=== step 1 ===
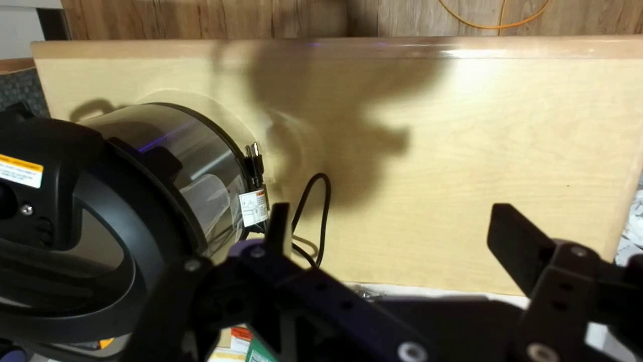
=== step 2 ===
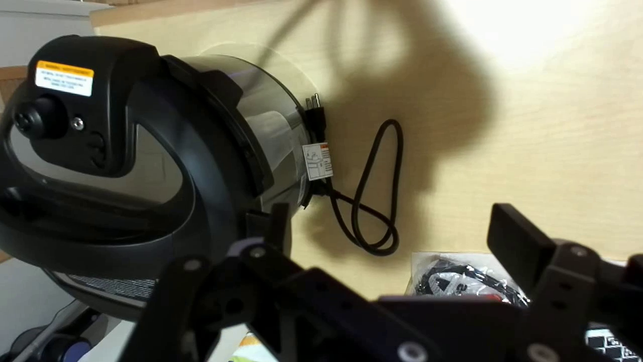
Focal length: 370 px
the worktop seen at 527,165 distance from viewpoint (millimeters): 469
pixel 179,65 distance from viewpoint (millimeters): 317
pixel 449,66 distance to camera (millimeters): 455
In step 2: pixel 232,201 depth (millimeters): 304
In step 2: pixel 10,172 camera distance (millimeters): 328
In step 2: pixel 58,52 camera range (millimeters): 280
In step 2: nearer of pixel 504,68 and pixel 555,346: pixel 555,346
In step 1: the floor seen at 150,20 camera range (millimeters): 1364
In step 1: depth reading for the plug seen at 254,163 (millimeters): 557
